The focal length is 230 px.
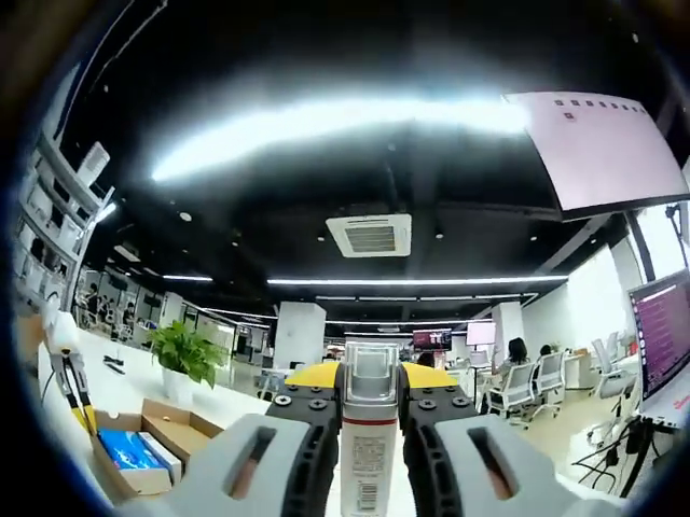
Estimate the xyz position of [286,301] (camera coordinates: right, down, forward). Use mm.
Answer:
(-1782, 888, 5024)

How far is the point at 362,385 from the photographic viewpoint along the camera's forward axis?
0.099m

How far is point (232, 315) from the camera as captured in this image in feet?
15.743

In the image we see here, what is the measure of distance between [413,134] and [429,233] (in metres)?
1.428

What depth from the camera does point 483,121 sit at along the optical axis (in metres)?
1.360

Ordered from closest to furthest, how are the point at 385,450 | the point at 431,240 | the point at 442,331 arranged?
the point at 385,450
the point at 431,240
the point at 442,331

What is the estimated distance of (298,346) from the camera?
4849mm

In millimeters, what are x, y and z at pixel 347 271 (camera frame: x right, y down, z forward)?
(-254, 151, 3793)

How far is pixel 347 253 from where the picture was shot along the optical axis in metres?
3.146

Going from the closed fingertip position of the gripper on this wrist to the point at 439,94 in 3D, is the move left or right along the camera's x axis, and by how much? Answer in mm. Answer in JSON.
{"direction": "right", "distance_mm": 550}

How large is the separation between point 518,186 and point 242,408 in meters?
2.984

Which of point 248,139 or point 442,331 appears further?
point 442,331

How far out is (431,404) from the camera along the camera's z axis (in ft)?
0.221

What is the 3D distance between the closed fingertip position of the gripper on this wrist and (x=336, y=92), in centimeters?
178.8

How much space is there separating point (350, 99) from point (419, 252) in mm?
2327

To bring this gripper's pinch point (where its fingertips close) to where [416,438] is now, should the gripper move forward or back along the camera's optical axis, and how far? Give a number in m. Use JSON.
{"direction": "back", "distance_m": 0.071}

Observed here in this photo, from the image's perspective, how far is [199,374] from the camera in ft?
2.042

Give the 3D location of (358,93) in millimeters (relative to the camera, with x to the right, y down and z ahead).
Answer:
(-33, -1246, 1323)

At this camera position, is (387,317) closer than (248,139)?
No

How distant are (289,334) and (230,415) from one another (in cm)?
457.3

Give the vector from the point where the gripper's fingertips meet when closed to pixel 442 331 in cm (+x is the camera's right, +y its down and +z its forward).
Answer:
(124.0, 102.0, 318.1)

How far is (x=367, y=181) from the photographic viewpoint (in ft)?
7.028

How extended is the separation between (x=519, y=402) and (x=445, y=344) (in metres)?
1.521

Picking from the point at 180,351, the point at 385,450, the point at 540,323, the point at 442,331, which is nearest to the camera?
the point at 385,450

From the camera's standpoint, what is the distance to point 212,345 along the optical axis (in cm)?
72.7

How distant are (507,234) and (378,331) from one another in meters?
3.481

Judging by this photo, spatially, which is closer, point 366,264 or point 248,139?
point 248,139
